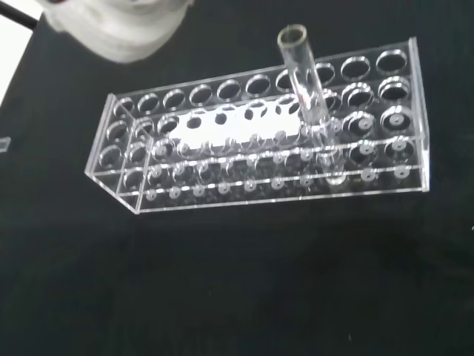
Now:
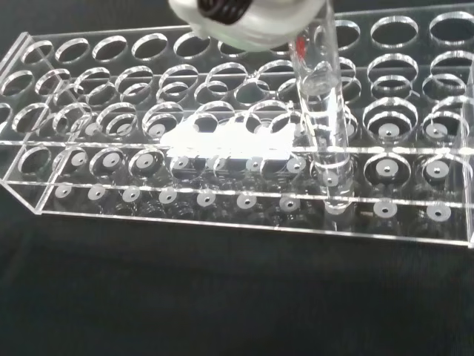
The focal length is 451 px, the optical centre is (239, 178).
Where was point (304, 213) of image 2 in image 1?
[317, 186]
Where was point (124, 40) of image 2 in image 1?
[182, 92]
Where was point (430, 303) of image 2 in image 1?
[401, 229]
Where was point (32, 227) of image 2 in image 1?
[136, 222]
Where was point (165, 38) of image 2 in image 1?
[209, 88]
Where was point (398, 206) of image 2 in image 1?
[375, 173]
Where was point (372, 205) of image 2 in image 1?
[359, 174]
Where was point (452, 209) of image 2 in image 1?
[409, 170]
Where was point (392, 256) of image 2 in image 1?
[375, 204]
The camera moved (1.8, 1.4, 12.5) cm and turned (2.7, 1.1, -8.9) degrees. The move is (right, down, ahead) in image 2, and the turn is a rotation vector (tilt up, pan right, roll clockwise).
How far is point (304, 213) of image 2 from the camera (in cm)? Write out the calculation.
Same point in image 1: (317, 186)
Lens distortion: small
With the camera's turn undone = (317, 186) rotated by (-2.7, -1.1, 8.9) degrees = (305, 218)
Parallax in y = 218 - 213 = 5 px, too small to triangulate
Depth by eye: about 23.6 cm
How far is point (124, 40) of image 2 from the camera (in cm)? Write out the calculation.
Same point in image 1: (182, 92)
Lens distortion: small
With the camera's turn undone = (182, 92) rotated by (-2.7, -1.1, 8.9) degrees = (186, 105)
Parallax in y = 105 - 40 = 65 px
Pixels from centre = 105 - 178 = -73 px
Depth = (focal length * move down - pixels from centre * move ahead) / parallax = (451 * 1.4 - (-73) * 12.5) / 65 = (631.4 - (-912.5)) / 65 = 1543.9 / 65 = 23.8 cm
